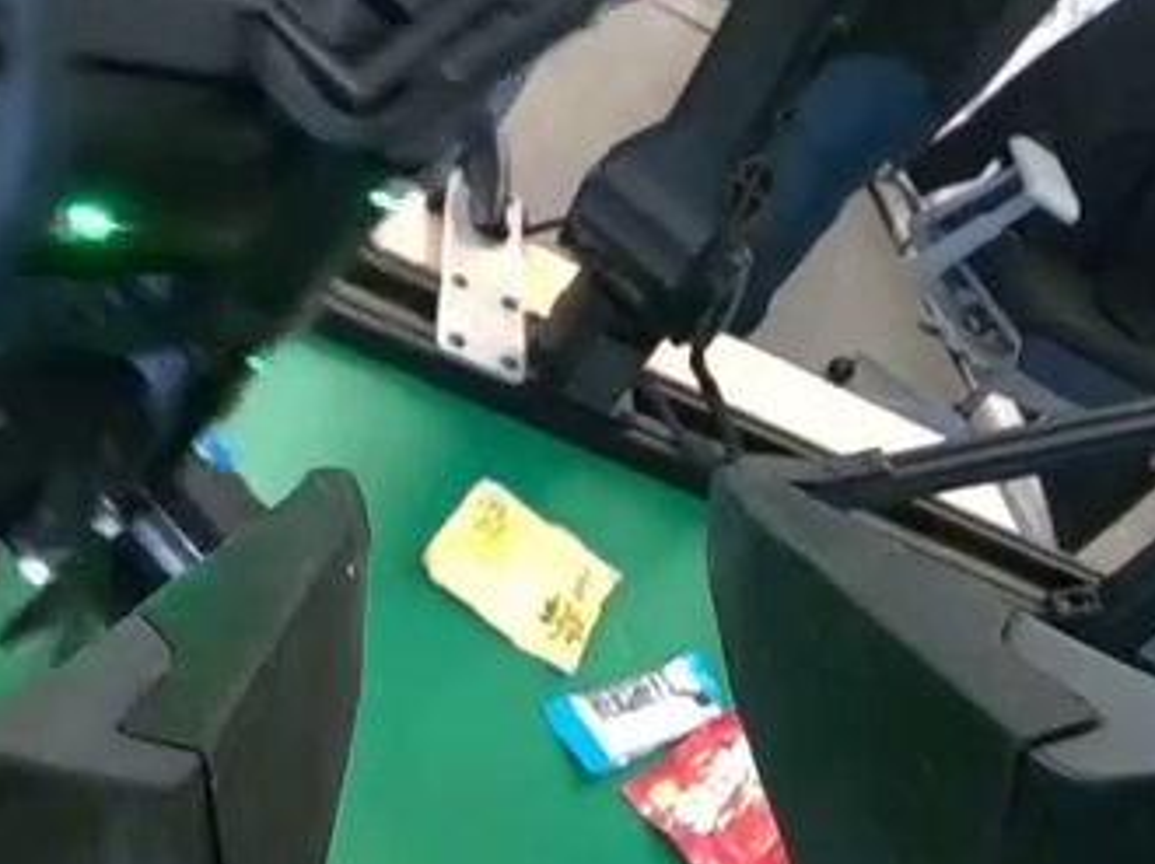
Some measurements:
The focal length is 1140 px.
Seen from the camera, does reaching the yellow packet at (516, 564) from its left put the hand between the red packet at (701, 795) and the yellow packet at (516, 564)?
No.
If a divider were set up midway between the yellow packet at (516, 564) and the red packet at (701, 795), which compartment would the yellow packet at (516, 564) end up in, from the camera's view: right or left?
Left.
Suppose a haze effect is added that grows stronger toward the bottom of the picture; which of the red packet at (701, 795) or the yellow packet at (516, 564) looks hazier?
The red packet.
